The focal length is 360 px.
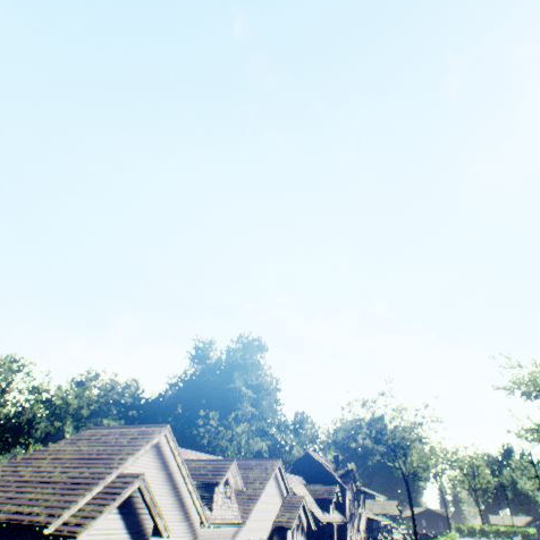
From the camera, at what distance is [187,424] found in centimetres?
6541

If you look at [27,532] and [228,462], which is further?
[228,462]

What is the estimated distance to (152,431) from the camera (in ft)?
64.6

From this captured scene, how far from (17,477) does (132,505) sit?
643cm

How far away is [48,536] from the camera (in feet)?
45.6

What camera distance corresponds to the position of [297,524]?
100ft

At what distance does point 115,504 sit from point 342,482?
4056 centimetres

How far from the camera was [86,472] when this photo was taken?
17.0 m

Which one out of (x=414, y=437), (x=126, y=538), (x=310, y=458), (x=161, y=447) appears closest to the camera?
(x=126, y=538)

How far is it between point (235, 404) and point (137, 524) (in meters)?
53.8

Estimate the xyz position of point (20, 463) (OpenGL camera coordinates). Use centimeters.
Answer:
(-1289, -1020, -1968)

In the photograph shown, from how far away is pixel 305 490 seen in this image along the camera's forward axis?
43263 millimetres

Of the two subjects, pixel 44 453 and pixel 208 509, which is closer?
pixel 44 453

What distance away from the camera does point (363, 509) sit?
52875 mm

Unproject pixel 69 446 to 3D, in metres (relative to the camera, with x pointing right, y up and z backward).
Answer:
(-10.79, -9.70, -20.37)

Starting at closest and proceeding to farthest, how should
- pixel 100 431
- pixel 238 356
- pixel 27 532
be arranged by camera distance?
pixel 27 532 < pixel 100 431 < pixel 238 356

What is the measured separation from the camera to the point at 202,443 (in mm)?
62342

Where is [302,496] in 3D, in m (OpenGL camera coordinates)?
(2.87, -19.52, -31.13)

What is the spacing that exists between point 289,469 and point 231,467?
99.3 ft

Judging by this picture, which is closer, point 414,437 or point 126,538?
point 126,538

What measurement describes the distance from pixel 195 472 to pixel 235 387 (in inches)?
1861

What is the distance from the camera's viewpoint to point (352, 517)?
156 ft

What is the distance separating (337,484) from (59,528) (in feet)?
122
